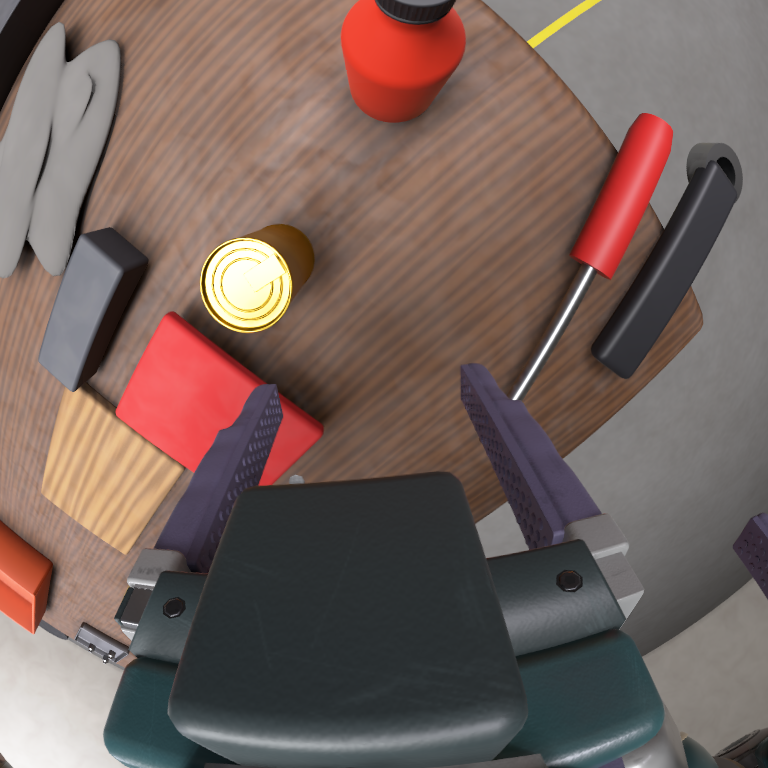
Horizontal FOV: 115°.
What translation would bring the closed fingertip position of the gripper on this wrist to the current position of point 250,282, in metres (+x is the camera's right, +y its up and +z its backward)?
(-0.076, 0.066, -0.053)

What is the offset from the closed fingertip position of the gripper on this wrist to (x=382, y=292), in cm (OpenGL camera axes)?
(0.5, 8.2, -15.8)

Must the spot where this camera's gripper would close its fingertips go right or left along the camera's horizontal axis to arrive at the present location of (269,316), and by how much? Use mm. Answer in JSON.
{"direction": "left", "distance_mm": 66}

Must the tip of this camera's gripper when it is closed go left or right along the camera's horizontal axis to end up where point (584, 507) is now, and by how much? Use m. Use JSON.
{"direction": "right", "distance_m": 0.054}

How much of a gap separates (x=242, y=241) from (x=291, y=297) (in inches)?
1.84

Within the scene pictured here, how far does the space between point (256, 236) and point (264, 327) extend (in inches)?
2.30

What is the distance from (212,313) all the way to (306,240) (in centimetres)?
11.0

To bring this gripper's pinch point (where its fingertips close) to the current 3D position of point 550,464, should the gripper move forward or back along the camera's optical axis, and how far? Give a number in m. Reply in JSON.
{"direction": "back", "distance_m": 0.073}

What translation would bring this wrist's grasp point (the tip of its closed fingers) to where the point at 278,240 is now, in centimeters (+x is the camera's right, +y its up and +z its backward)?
(-6.3, 9.7, -6.4)

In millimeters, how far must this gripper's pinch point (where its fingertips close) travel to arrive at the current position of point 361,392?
205

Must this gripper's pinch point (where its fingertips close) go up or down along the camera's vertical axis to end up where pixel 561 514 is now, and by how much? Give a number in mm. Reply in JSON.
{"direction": "down", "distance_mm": 27}

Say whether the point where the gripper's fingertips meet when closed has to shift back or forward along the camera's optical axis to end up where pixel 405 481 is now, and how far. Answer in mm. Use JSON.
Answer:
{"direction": "back", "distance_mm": 120}

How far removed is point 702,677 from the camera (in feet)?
8.743

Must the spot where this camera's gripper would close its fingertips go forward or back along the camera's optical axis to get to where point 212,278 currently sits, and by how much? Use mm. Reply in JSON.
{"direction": "forward", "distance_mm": 51}

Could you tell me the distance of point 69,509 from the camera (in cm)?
43.4

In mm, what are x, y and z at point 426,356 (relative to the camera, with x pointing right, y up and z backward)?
(40, 26, -357)

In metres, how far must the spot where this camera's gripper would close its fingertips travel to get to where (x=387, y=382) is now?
0.200

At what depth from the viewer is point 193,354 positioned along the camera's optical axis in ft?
0.983

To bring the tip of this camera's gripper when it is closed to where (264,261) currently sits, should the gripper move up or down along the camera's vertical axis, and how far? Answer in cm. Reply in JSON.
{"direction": "up", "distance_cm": 7.7}

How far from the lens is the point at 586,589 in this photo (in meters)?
0.050
